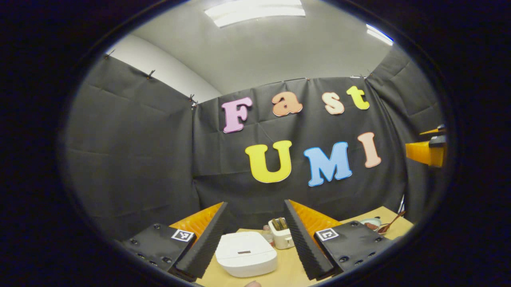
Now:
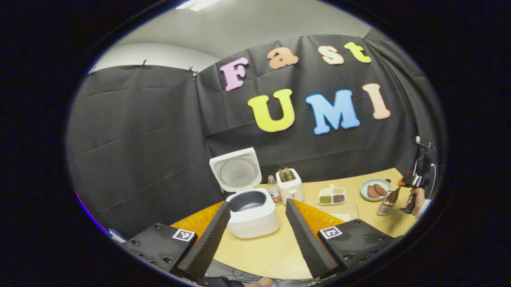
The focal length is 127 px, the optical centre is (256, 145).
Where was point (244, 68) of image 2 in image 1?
[247, 110]
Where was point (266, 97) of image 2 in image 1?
[264, 147]
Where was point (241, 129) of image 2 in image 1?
[234, 176]
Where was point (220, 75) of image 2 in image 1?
[220, 113]
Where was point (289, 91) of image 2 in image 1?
[289, 143]
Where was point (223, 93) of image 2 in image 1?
[220, 134]
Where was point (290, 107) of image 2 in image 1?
[288, 160]
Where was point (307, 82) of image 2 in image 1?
[307, 134]
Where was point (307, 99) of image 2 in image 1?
[305, 152]
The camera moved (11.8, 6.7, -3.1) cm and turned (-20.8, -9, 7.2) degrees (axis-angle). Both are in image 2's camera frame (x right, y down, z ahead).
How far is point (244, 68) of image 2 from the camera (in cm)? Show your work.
Match in image 1: (247, 110)
Lens distortion: too large to triangulate
Depth ≈ 96.2 cm
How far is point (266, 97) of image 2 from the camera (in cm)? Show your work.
Match in image 1: (264, 147)
Lens distortion: too large to triangulate
Depth ≈ 94.3 cm
